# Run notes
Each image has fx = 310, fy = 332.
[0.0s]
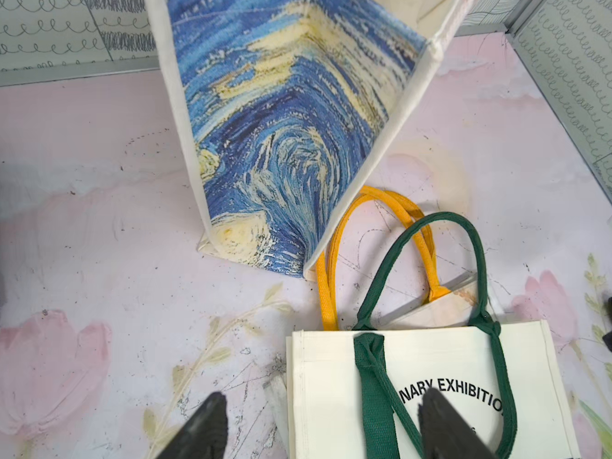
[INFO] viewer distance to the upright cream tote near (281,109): 21.4 centimetres
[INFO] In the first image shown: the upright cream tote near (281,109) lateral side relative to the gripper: left
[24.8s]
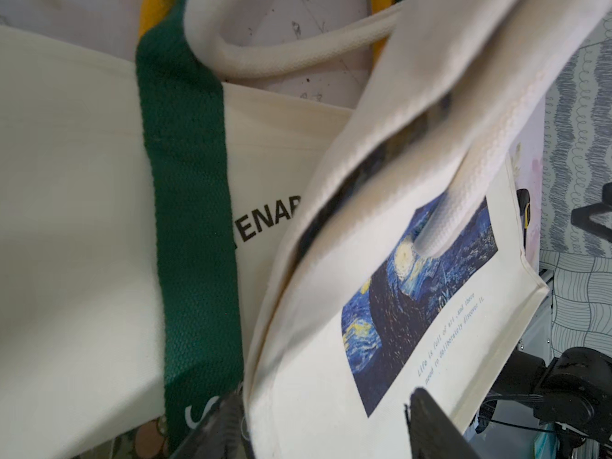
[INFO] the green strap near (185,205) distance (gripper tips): 9.9 centimetres
